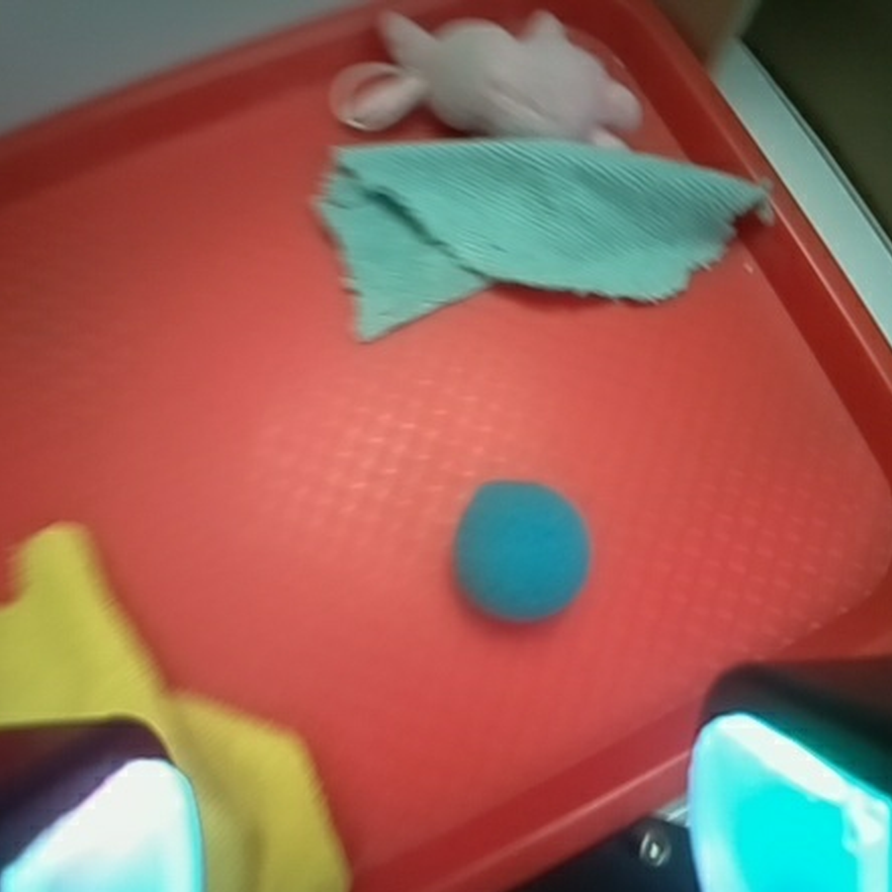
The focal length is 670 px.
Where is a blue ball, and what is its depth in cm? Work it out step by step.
Pixel: (522, 553)
Edges: (521, 482), (521, 621)
Span in the image = 621 - 482 = 139 px
Physical span ≈ 4.0 cm
Distance = focal length * physical span / span in the image = 670 * 4.0 / 139 = 19.3 cm
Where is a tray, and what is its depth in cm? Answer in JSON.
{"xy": [203, 387], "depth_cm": 22.3}
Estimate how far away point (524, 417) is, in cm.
22.8
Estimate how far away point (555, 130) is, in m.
0.234
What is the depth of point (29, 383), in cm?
22.0
